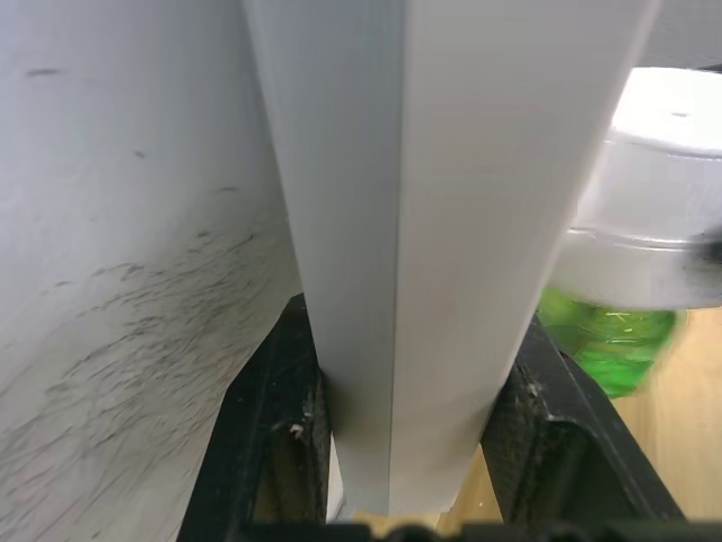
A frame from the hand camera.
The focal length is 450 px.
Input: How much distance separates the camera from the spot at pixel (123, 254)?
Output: 70 mm
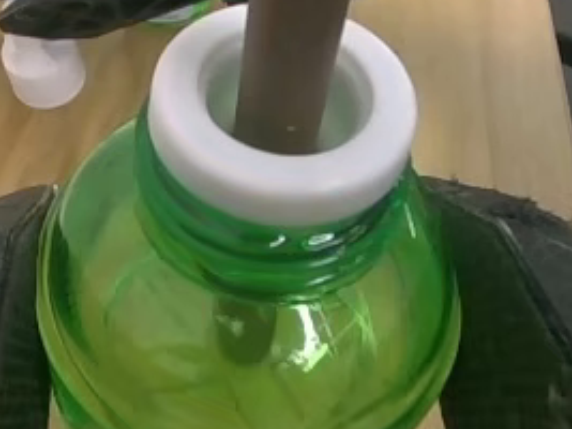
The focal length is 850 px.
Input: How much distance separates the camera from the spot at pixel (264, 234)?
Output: 68 mm
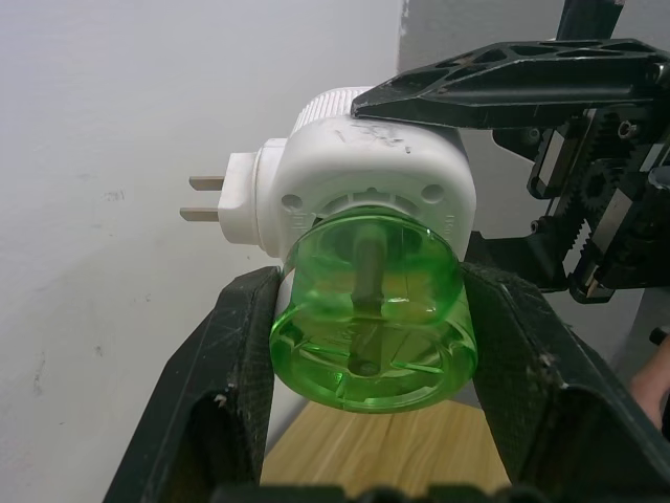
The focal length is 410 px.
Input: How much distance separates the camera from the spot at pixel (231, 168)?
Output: 106 mm
